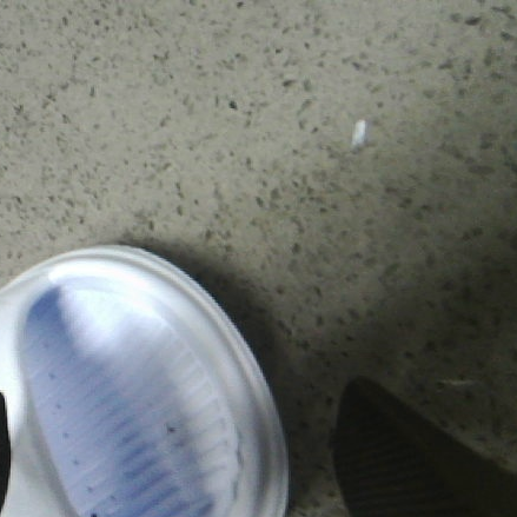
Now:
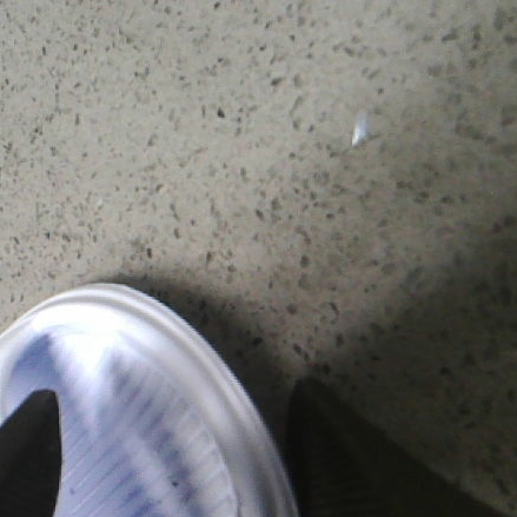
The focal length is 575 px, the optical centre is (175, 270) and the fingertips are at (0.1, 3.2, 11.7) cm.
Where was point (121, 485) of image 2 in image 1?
[117, 430]
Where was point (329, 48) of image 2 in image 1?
[339, 60]
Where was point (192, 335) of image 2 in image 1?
[207, 298]
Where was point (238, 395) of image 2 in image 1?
[246, 354]
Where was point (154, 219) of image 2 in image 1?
[159, 195]
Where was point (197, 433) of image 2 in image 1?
[200, 384]
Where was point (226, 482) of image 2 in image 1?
[225, 427]
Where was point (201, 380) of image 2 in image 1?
[211, 338]
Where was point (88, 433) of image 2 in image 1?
[89, 381]
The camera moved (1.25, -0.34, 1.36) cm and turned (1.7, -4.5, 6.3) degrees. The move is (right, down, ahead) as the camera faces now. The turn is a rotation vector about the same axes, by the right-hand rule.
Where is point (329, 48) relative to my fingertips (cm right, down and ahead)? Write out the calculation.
Match in image 1: (339, 60)
Lens distortion: small
With the camera's turn undone = (339, 60) rotated by (-1.7, 4.5, -6.3) degrees = (363, 55)
Disparity in x = 363 - 329 = 34 px
Pixels from centre = 363 - 175 = 188 px
Depth = (focal length · move right - pixels from centre · move ahead) / disparity = (575 · 1.25 - 188 · 1.36) / 34 = (718.75 - 255.68) / 34 = 463.07 / 34 = 13.6 cm
Right of the camera = (x - centre x) · depth / focal length = (329 - 175) · 13.6 / 575 = 3.6 cm
Down from the camera = (y - centre y) · depth / focal length = (48 - 270) · 13.6 / 575 = -5.3 cm
From the fingertips = (right, down, depth) - fingertips = (3.6, -5.3, 13.6) - (0.1, 3.2, 11.7) = (3.5, -8.5, 1.9) cm
Between the fingers? no
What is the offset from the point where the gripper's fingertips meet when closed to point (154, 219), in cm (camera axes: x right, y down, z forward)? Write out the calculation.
Match in image 1: (159, 195)
Lens distortion: small
With the camera's turn undone = (159, 195) rotated by (-1.7, 4.5, -6.3) degrees = (197, 212)
Disparity in x = 197 - 154 = 43 px
Pixels from centre = 197 - 175 = 22 px
Depth = (focal length · move right - pixels from centre · move ahead) / disparity = (575 · 1.25 - 22 · 1.36) / 43 = (718.75 - 29.92) / 43 = 688.83 / 43 = 16.0 cm
Right of the camera = (x - centre x) · depth / focal length = (154 - 175) · 16.0 / 575 = -0.6 cm
Down from the camera = (y - centre y) · depth / focal length = (219 - 270) · 16.0 / 575 = -1.4 cm
From the fingertips = (right, down, depth) - fingertips = (-0.6, -1.4, 16.0) - (0.1, 3.2, 11.7) = (-0.7, -4.6, 4.3) cm
Between the fingers? no
